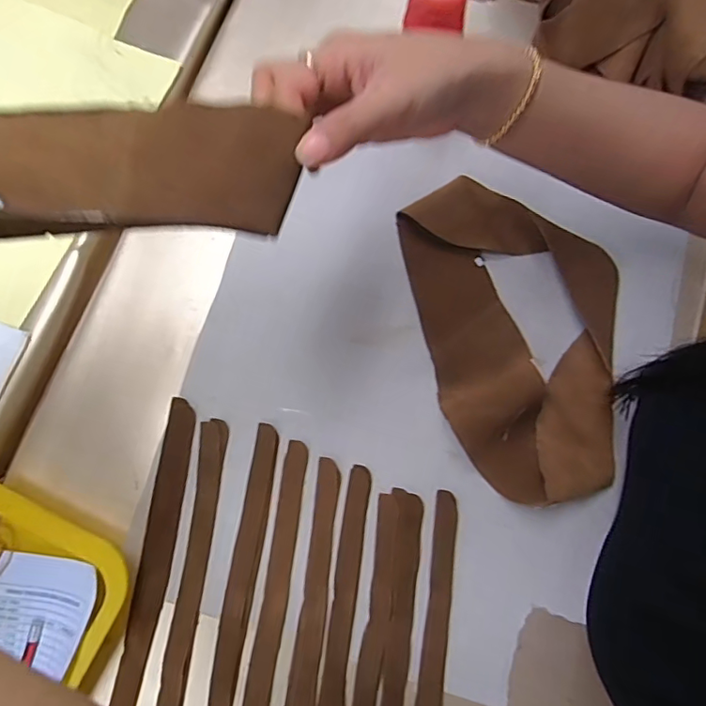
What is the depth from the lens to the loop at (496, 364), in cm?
45.7
